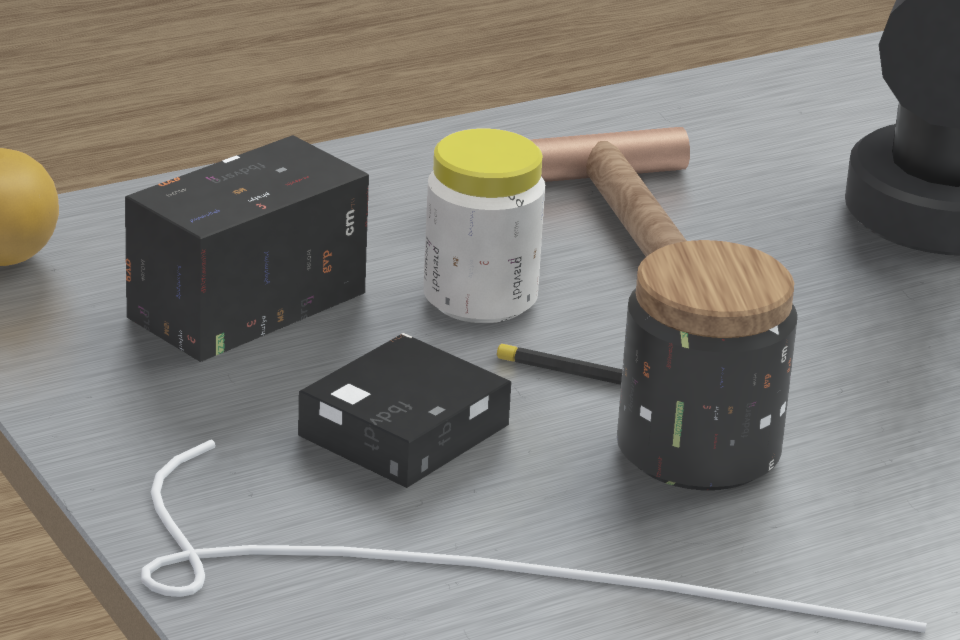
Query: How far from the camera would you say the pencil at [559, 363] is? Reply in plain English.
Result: 1.55 metres from the camera.
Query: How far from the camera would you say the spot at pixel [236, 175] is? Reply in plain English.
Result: 1.57 metres from the camera.
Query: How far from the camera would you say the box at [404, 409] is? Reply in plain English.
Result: 1.45 metres from the camera.
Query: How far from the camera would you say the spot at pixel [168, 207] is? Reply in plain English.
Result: 1.53 metres from the camera.
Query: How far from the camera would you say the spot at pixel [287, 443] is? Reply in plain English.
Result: 1.47 metres from the camera.
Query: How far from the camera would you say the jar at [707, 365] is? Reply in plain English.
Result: 1.41 metres from the camera.
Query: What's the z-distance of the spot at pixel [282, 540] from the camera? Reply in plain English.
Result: I'd estimate 1.40 metres.
